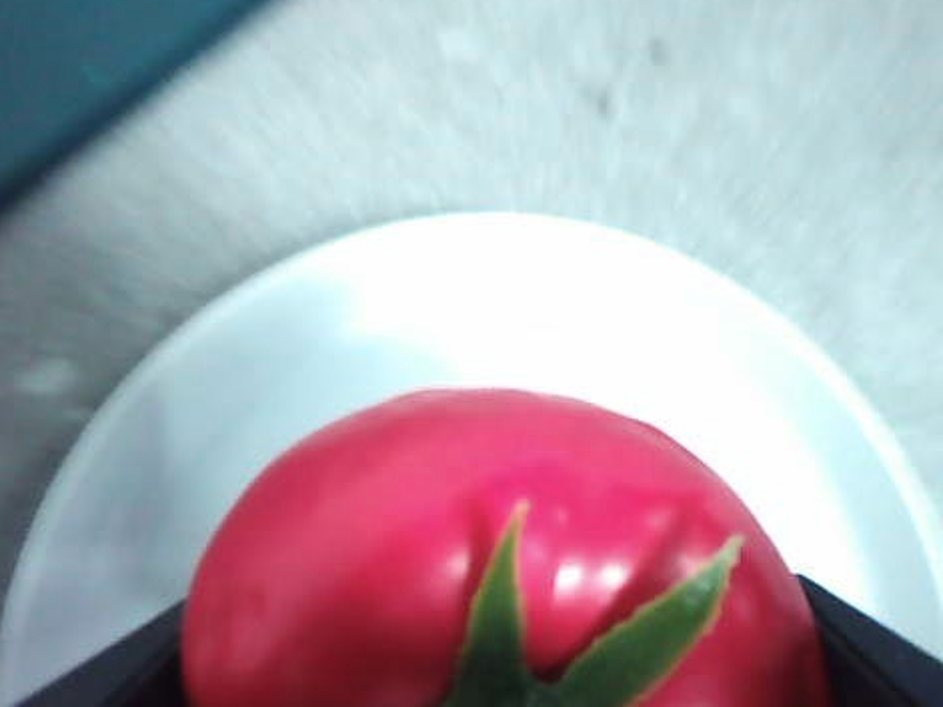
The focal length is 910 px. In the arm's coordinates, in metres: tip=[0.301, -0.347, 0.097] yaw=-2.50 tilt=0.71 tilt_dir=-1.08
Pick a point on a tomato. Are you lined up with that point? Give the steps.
Tomato: pixel (507, 607)
Where the gripper would land, going straight down: (517, 606)
Error right in the image ~ -0.005 m
Error up in the image ~ -0.003 m
Image right, in the arm's axes = (cos(yaw), sin(yaw)) = (cos(-2.50), sin(-2.50)) = (-0.801, -0.598)
Image up, in the arm's axes = (-sin(yaw), cos(yaw)) = (0.598, -0.801)
Move = error right * image right + error up * image up = -0.005 * (-0.801, -0.598) + (-0.003) * (0.598, -0.801) = (0.002, 0.005) m
New position = tip + move = (0.301, -0.347) + (0.002, 0.005) = (0.303, -0.342) m
Length of the move = sqrt(0.002**2 + 0.005**2) = 0.005 m
Lined up (within 0.02 m)? 0.005 < 0.02, so yes
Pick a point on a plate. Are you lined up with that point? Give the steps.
Plate: pixel (253, 385)
Where the gripper would land, going straight down: (517, 606)
Error right in the image ~ -0.049 m
Error up in the image ~ 0.054 m
Image right, in the arm's axes = (cos(yaw), sin(yaw)) = (cos(-2.50), sin(-2.50)) = (-0.801, -0.598)
Image up, in the arm's axes = (-sin(yaw), cos(yaw)) = (0.598, -0.801)
Move = error right * image right + error up * image up = -0.049 * (-0.801, -0.598) + 0.054 * (0.598, -0.801) = (0.072, -0.014) m
New position = tip + move = (0.301, -0.347) + (0.072, -0.014) = (0.373, -0.361) m
Length of the move = sqrt(0.072**2 + (-0.014)**2) = 0.073 m
Lined up (within 0.02 m)? 0.073 >= 0.02, so no
